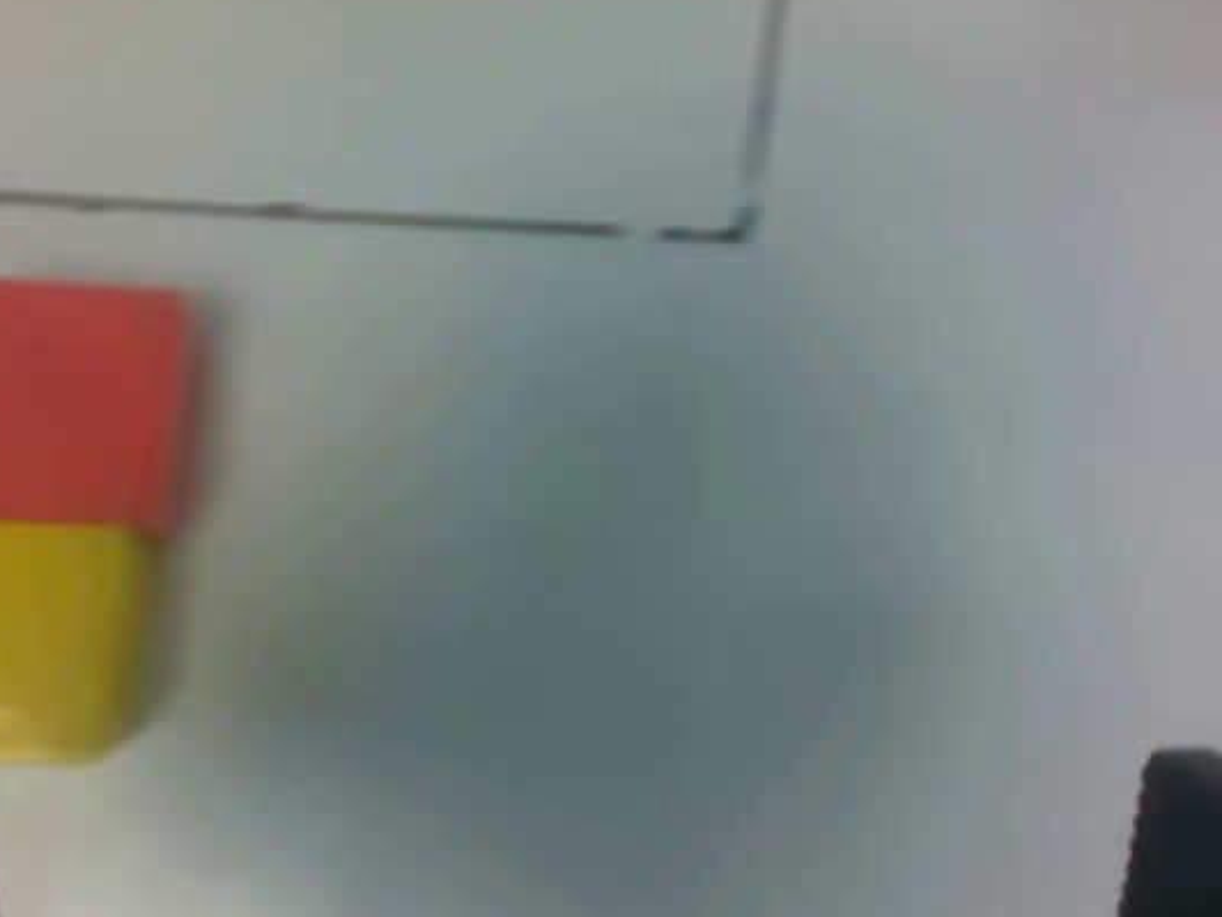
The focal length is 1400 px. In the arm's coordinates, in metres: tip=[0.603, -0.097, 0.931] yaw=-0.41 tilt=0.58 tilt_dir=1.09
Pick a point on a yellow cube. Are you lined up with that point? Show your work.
Yellow cube: pixel (8, 626)
Where the gripper would land: (443, 781)
Error right in the image ≈ -0.074 m
Error up in the image ≈ 0.027 m
Image right, in the arm's axes = (cos(yaw), sin(yaw)) = (cos(-0.41), sin(-0.41)) = (0.917, -0.399)
Image up, in the arm's axes = (-sin(yaw), cos(yaw)) = (0.399, 0.917)
Move = error right × image right + error up × image up = -0.074 × (0.917, -0.399) + 0.027 × (0.399, 0.917) = (-0.057, 0.054) m
Target = tip + move = (0.603, -0.097) + (-0.057, 0.054) = (0.546, -0.043) m
Distance to move = √((-0.057)² + 0.054²) = 0.079 m
Lined up (within 0.02 m)? 0.079 ≥ 0.02, so no
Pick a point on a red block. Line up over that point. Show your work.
Red block: pixel (58, 380)
Where the gripper would land: (443, 781)
Error right in the image ≈ -0.070 m
Error up in the image ≈ 0.071 m
Image right, in the arm's axes = (cos(yaw), sin(yaw)) = (cos(-0.41), sin(-0.41)) = (0.917, -0.399)
Image up, in the arm's axes = (-sin(yaw), cos(yaw)) = (0.399, 0.917)
Move = error right × image right + error up × image up = -0.070 × (0.917, -0.399) + 0.071 × (0.399, 0.917) = (-0.036, 0.093) m
Target = tip + move = (0.603, -0.097) + (-0.036, 0.093) = (0.567, -0.004) m
Distance to move = √((-0.036)² + 0.093²) = 0.100 m
Lined up before moving (within 0.02 m)? 0.100 ≥ 0.02, so no
